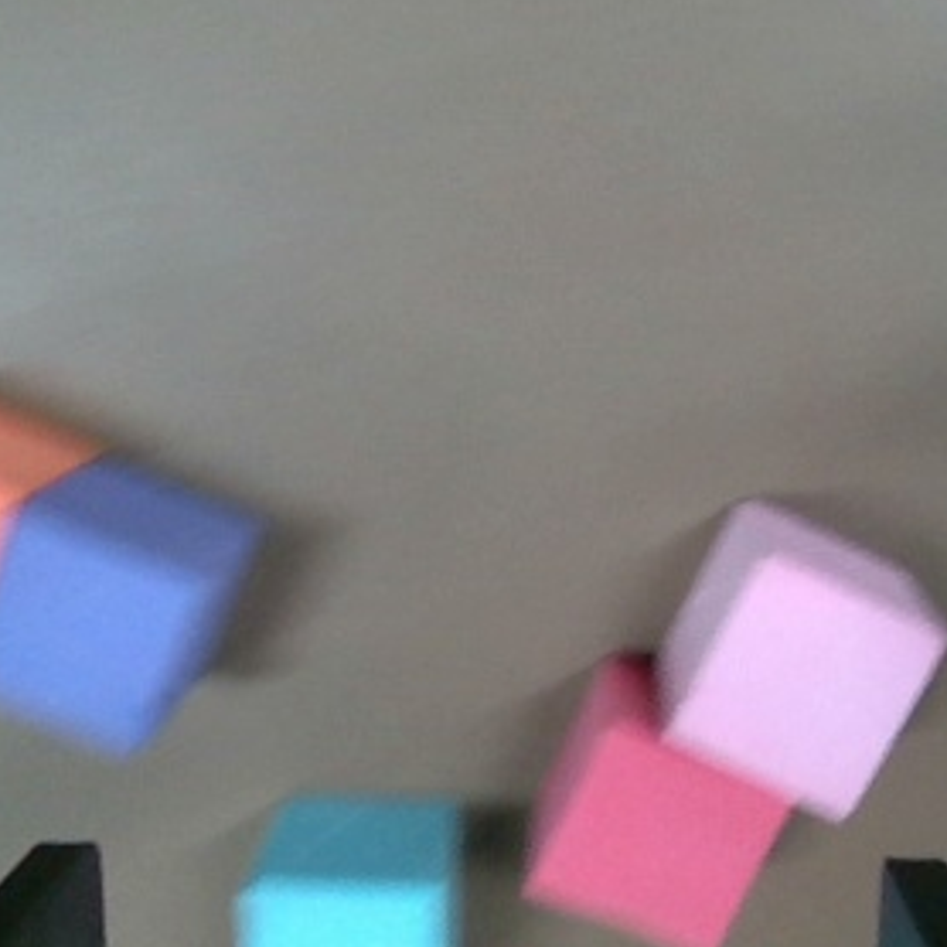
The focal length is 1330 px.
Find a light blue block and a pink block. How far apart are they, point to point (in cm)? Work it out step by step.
Light blue block: at (349, 901), depth ≈ 39.3 cm
Pink block: at (805, 648), depth ≈ 37.3 cm
Offset in the image plane ≈ 15.4 cm
Depth offset = 39.3 − 37.3 = 2.0 cm
Total distance = √(offset in the image plane² + depth offset²) = √(15.4² + 2.0²) = 15.5 cm
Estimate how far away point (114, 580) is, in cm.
37.4
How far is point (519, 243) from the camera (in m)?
0.413
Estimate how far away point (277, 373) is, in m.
0.422
